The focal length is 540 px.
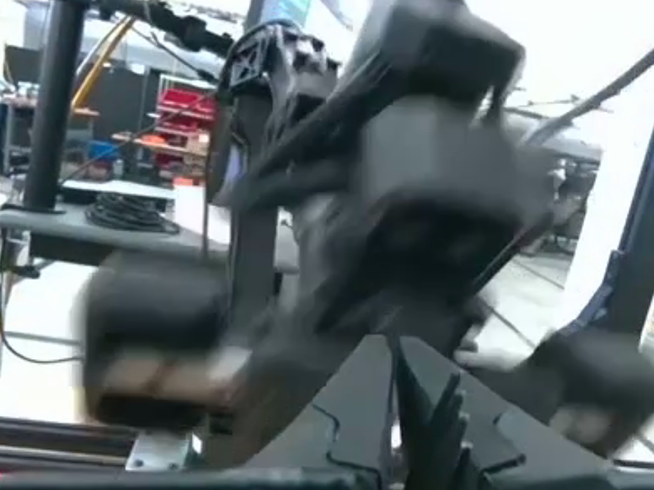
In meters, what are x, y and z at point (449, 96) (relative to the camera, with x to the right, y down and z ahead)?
(0.043, -0.052, 0.190)

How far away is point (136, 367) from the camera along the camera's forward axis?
0.158 metres

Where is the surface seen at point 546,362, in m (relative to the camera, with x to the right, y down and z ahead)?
(0.074, 0.040, 0.179)

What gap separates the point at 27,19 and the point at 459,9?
18.823 ft

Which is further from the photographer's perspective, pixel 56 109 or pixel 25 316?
pixel 25 316

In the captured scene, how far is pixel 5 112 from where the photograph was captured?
16.013 ft

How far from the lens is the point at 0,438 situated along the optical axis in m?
0.519

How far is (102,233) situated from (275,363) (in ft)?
2.511

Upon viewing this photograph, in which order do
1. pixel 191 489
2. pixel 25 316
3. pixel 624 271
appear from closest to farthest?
pixel 191 489
pixel 624 271
pixel 25 316

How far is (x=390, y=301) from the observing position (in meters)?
0.170

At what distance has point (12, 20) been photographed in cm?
479.4

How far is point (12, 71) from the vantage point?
4.890 m

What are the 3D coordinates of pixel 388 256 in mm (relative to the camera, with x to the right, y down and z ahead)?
(19, 4, 164)

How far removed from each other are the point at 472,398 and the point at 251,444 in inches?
3.70

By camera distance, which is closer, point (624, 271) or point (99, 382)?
point (99, 382)

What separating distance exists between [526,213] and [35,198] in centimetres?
88.3

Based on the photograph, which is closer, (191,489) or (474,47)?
(191,489)

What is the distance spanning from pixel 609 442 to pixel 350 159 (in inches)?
5.34

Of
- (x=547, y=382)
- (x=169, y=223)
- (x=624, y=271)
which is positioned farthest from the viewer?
(x=169, y=223)

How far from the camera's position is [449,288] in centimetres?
17.3

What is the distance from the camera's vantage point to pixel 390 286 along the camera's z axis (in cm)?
17.1

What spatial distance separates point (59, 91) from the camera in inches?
32.99

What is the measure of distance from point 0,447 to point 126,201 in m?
0.525
